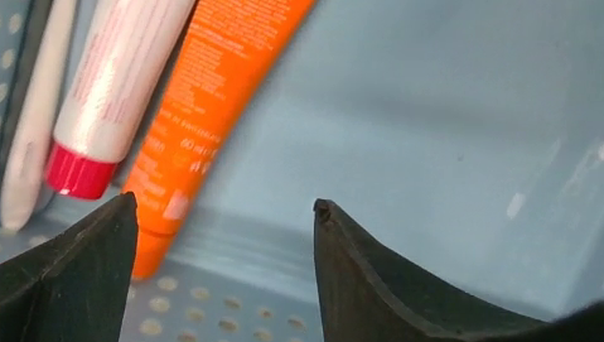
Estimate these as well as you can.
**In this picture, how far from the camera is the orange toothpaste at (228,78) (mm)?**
Around 213mm.

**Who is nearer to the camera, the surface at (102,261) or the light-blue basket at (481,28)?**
The surface at (102,261) is nearer.

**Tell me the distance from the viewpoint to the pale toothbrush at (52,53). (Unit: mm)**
It's 211mm away.

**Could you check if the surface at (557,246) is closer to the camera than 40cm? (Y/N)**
Y.

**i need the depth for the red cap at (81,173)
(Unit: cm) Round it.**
I'd say 22cm.

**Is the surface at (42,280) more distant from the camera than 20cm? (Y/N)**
N.

